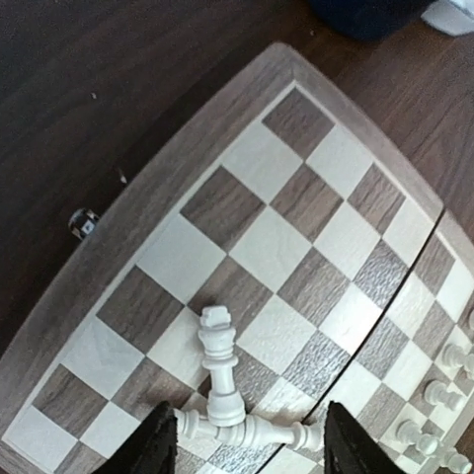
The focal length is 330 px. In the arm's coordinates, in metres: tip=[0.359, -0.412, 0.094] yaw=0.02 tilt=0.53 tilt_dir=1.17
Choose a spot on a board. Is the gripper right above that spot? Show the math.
Board: pixel (259, 189)
Where the gripper would land: (226, 371)
Error right in the picture: about 0.018 m
Error up in the picture: about 0.084 m
Picture right, in the arm's axes = (cos(yaw), sin(yaw)) = (cos(0.02), sin(0.02)) = (1.000, 0.020)
Picture up, in the arm's axes = (-sin(yaw), cos(yaw)) = (-0.020, 1.000)
Move = error right * picture right + error up * picture up = 0.018 * (1.000, 0.020) + 0.084 * (-0.020, 1.000) = (0.016, 0.084) m
Goal = tip + move = (0.359, -0.412) + (0.016, 0.084) = (0.375, -0.328) m
Distance to move = sqrt(0.016^2 + 0.084^2) = 0.086 m
Lined up (within 0.02 m)? 0.086 >= 0.02, so no
